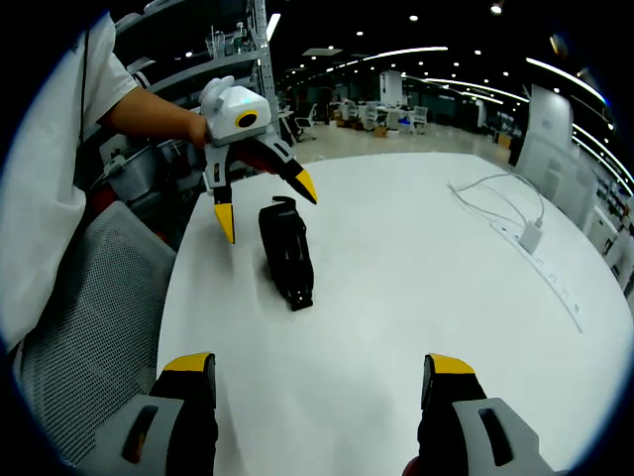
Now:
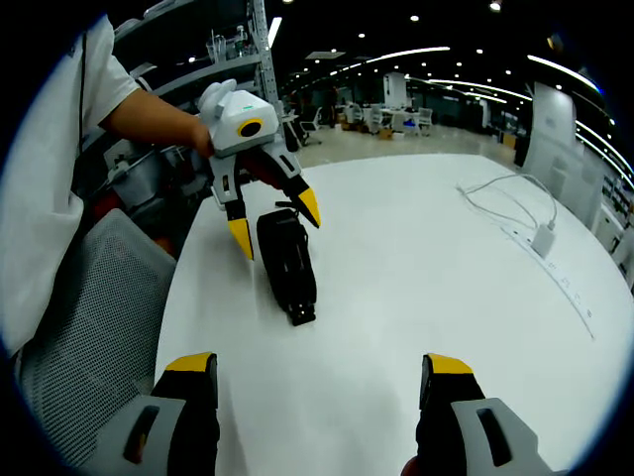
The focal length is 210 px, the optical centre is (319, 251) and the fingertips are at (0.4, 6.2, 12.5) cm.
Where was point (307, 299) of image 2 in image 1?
[304, 285]
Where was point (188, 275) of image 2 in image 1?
[188, 265]
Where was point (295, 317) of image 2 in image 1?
[294, 303]
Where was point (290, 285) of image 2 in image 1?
[289, 273]
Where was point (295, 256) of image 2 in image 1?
[295, 246]
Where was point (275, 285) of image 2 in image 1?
[275, 272]
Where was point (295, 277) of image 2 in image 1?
[294, 267]
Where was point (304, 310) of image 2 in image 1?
[302, 297]
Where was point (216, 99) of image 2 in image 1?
[217, 93]
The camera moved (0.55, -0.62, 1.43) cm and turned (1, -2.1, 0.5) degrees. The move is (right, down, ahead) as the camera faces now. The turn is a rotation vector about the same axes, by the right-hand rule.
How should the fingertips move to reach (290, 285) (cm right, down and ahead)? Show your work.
Same point in image 1: (289, 273)
Lens distortion: small
Without the rotation = (289, 273) rotated by (-1, 2.1, -0.5) degrees = (297, 277)
Shift in y = 277 - 285 = -8 px, too small to triangulate
Depth by eye ~ 19.6 cm
Right of the camera = (x - centre x) * depth / focal length = (290 - 319) * 19.6 / 210 = -2.7 cm
Down from the camera = (y - centre y) * depth / focal length = (285 - 251) * 19.6 / 210 = 3.2 cm
From the fingertips = (right, down, depth) - fingertips = (-2.7, 3.2, 19.6) - (0.4, 6.2, 12.5) = (-3.1, -3.0, 7.1) cm
Is that point where the fingertips would close? no
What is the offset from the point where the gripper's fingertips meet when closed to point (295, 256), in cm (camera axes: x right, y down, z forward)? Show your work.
Same point in image 1: (295, 246)
Lens distortion: small
Without the rotation = (295, 246) rotated by (-1, 2.1, -0.5) degrees = (303, 250)
Shift in x = 303 - 295 = 8 px, too small to triangulate
Depth by eye ~ 19.0 cm
Right of the camera = (x - centre x) * depth / focal length = (295 - 319) * 19.0 / 210 = -2.2 cm
Down from the camera = (y - centre y) * depth / focal length = (256 - 251) * 19.0 / 210 = 0.5 cm
From the fingertips = (right, down, depth) - fingertips = (-2.2, 0.5, 19.0) - (0.4, 6.2, 12.5) = (-2.6, -5.7, 6.5) cm
Is that point where the fingertips would close? no
